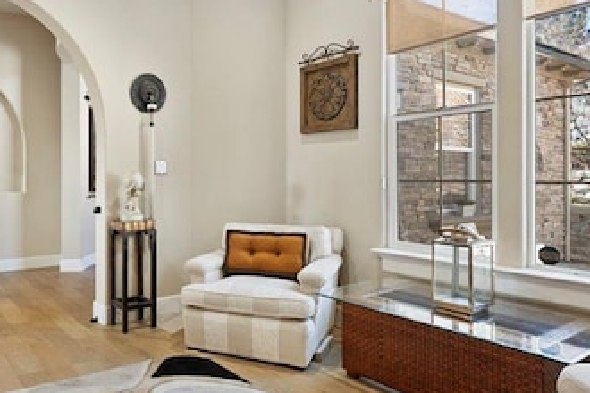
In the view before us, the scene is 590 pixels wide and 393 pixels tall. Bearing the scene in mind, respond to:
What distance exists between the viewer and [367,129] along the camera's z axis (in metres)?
3.63

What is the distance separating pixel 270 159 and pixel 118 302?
1685 mm

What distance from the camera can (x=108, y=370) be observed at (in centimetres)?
274

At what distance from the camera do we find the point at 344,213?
3.81 m

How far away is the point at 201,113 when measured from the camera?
398cm

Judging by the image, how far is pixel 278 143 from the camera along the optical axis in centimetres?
422

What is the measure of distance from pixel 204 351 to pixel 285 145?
1853mm

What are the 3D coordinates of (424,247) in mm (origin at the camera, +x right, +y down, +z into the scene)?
(777, 314, 3407)

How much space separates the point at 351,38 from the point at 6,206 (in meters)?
4.17

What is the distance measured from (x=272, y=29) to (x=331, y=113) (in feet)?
3.10

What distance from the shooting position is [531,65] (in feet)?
9.58

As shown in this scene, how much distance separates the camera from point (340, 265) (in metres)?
3.48

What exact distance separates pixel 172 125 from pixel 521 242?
8.05ft

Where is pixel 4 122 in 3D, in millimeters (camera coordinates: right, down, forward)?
(-3375, -858, 5189)

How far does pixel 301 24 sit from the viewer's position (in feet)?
13.3

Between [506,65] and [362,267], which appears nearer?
[506,65]

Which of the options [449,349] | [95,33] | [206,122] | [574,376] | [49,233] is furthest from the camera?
[49,233]

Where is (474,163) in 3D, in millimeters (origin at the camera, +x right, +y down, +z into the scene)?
(1005, -203, 3174)

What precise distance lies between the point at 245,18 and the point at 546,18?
2139 millimetres

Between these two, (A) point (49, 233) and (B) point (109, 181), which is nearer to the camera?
(B) point (109, 181)

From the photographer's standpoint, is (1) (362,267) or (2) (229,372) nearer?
(2) (229,372)

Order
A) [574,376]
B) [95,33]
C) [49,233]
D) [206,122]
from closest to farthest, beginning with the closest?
[574,376] < [95,33] < [206,122] < [49,233]

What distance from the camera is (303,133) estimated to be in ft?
13.4
